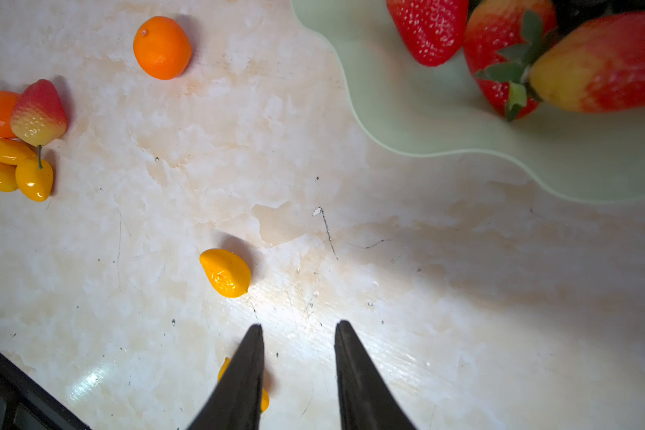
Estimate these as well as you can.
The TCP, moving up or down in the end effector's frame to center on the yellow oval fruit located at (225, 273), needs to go 3.5 cm down.
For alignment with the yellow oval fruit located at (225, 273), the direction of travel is left.
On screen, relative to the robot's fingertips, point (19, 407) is lower.
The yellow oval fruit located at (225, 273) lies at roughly 17.0 cm from the camera.
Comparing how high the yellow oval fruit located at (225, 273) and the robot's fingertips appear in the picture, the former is higher.
